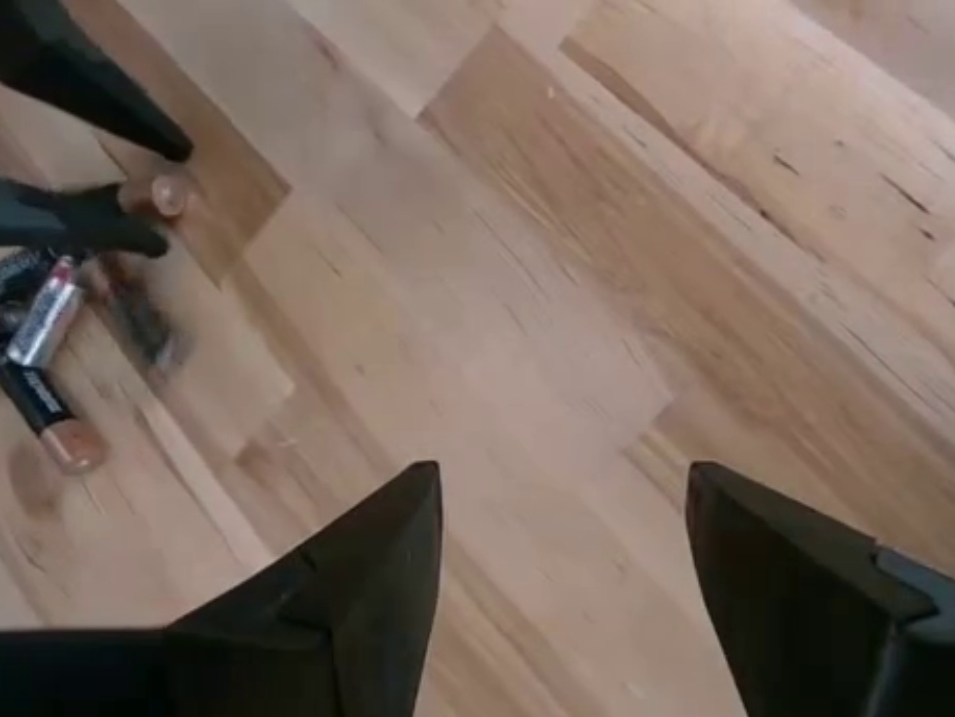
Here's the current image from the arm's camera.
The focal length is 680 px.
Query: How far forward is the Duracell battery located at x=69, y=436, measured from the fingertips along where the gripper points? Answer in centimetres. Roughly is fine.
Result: ~12 cm.
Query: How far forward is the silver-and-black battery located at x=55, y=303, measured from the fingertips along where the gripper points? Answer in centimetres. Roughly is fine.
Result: ~15 cm.
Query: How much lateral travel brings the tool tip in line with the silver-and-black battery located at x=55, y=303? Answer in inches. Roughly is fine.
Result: Left 7 in.
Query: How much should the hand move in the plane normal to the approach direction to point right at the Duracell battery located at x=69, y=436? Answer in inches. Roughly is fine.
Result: Left 7 in, then down 2 in.
